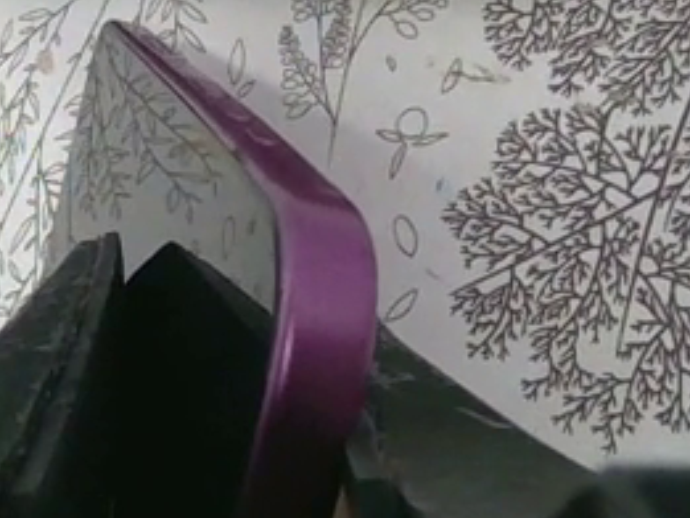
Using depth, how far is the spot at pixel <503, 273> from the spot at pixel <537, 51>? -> 0.04 meters.
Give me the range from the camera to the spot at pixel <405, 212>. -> 0.20 meters.
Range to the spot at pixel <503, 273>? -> 0.19 meters.
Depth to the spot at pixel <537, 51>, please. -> 0.20 meters.
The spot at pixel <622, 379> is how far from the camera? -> 0.18 meters.
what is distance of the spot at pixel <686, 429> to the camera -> 0.18 meters.
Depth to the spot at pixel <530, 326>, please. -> 0.19 meters.
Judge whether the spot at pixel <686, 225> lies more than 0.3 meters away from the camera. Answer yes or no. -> No.
